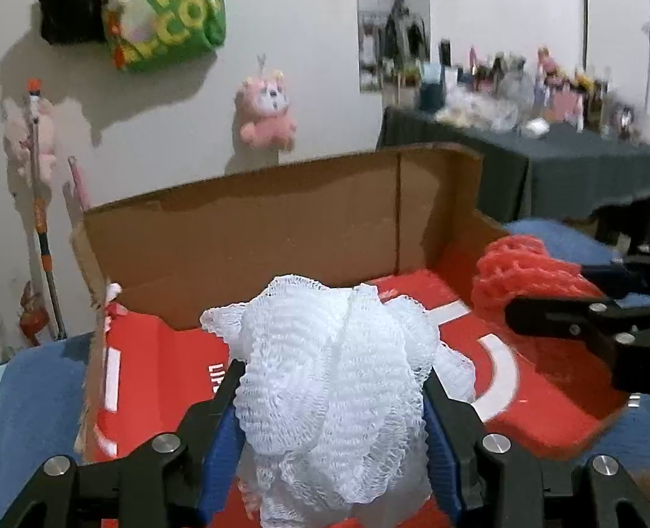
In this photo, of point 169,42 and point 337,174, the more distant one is point 169,42.
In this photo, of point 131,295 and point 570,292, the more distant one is point 131,295.
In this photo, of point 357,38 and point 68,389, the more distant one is point 357,38.
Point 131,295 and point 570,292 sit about 323 millimetres from each other.
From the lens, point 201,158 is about 1146 millimetres away.
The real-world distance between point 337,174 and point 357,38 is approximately 1050 millimetres.
